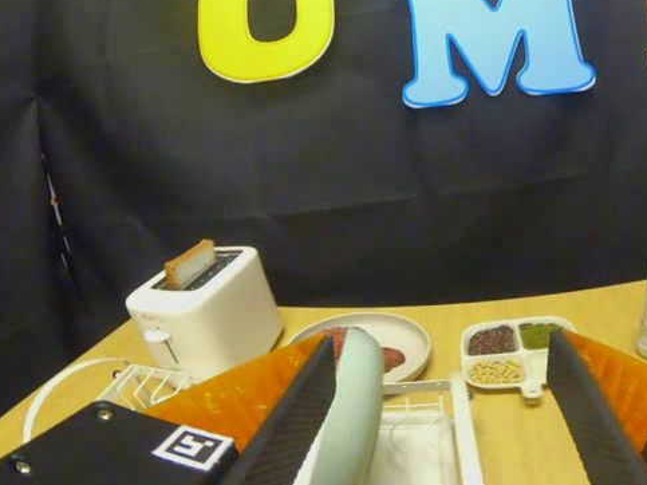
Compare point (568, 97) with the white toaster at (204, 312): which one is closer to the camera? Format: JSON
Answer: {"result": "white toaster at (204, 312)"}
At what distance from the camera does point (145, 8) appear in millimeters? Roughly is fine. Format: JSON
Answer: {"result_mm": 767}
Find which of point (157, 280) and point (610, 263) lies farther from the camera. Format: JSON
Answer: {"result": "point (610, 263)"}
